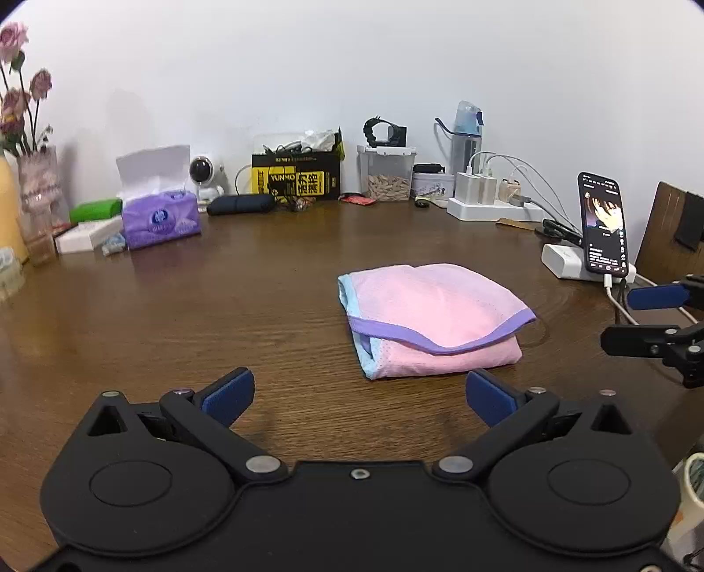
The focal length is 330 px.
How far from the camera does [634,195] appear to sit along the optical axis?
0.90m

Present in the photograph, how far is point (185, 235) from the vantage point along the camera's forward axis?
488 millimetres

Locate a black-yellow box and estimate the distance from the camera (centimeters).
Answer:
[297, 175], 66.2 centimeters

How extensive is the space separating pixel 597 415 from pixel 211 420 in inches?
4.04

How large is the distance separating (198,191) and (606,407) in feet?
2.56

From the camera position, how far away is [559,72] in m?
0.68

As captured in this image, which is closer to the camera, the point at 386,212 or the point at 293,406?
the point at 293,406

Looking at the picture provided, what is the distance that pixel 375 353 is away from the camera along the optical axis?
21.9 cm

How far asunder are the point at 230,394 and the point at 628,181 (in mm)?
1381

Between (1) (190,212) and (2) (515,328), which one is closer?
(2) (515,328)

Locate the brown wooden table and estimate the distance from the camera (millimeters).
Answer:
(219, 317), 289 millimeters

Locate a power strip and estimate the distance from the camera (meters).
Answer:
(492, 203), 0.607 meters

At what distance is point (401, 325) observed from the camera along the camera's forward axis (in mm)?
224

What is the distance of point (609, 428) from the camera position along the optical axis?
0.07 meters

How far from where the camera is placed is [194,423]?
71 mm

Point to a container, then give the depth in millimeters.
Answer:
(387, 174), 687 millimeters

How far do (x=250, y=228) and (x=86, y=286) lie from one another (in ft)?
0.96

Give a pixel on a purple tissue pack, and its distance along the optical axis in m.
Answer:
[161,219], 0.451 m

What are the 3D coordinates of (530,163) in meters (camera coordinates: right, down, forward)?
(0.490, -0.361, 0.808)

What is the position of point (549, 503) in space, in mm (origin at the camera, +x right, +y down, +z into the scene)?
(32, 36, 40)

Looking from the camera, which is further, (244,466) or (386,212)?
(386,212)

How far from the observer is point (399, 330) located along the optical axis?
22.0 centimetres
